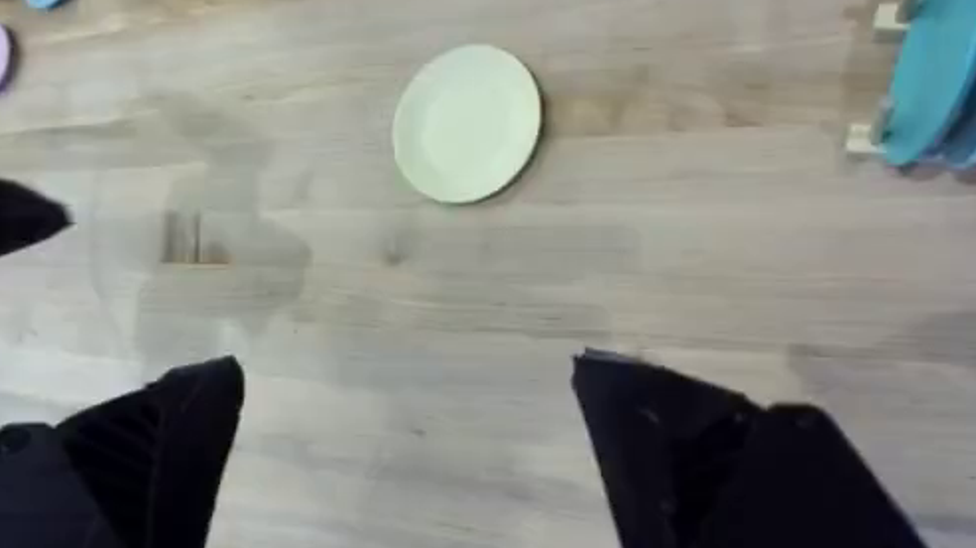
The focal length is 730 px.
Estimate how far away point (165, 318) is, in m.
0.658
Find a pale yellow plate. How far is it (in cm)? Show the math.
Location: (467, 116)
Endpoints: (467, 46), (467, 201)
Size in pixels = 201 - 46 = 155 px
Actual size ~ 11.4 cm
Depth = focal length * actual size / size in pixels = 730 * 11.4 / 155 = 53.7 cm
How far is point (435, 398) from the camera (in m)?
0.527
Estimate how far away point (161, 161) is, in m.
0.674
